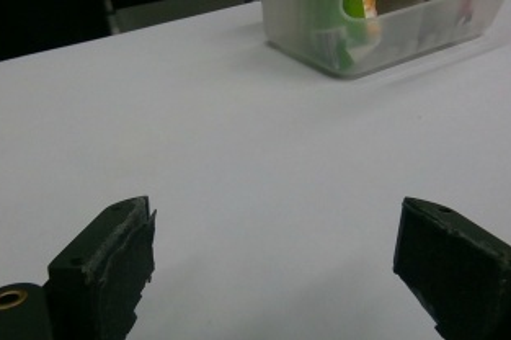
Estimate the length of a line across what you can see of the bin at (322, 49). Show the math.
True size ≈ 20.5 cm
Edge pixels: (266, 39), (469, 39)
Size in the image = 469 − 266 = 203 px
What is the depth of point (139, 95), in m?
0.297
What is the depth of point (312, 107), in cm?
27.2
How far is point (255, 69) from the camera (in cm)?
32.8
